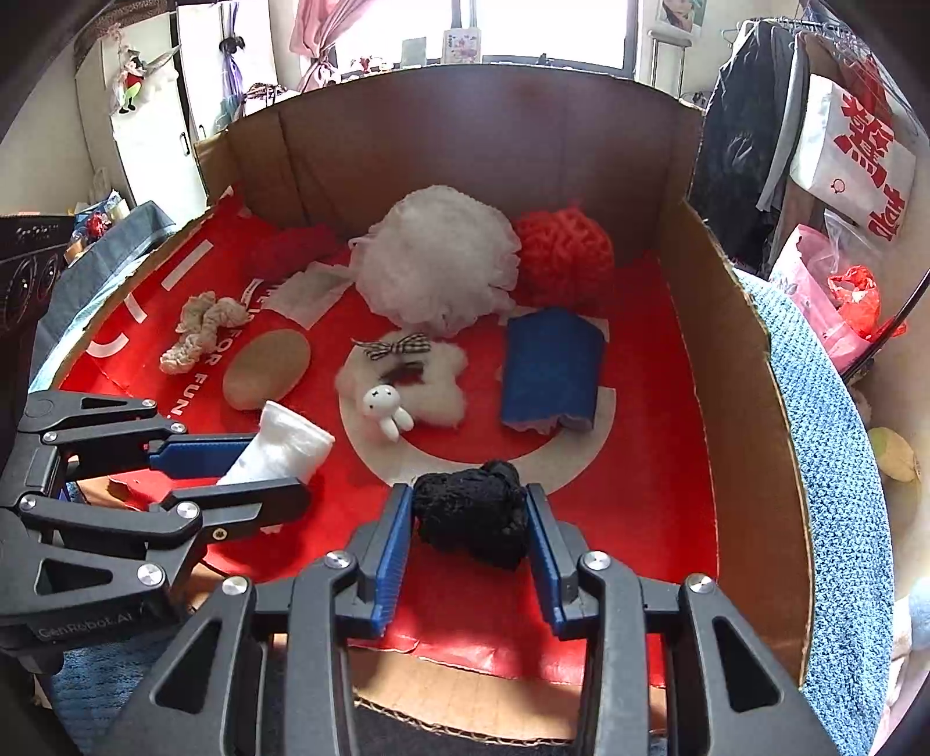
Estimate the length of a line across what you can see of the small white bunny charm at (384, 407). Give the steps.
Actual size ≈ 2.1 cm
Endpoints: (370, 390), (403, 431)
Size in the image = √((403 − 370)² + (431 − 390)²) = 53 px
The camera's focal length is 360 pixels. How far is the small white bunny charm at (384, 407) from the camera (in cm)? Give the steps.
Depth = focal length × actual size / size in the image = 360 × 2.1 / 53 = 14.3 cm
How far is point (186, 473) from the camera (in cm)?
10.8
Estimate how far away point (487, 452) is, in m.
0.15
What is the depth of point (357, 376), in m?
0.16
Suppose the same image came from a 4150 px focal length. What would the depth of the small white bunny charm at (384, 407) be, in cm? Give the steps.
Depth = focal length × actual size / size in the image = 4150 × 2.1 / 53 = 164.4 cm
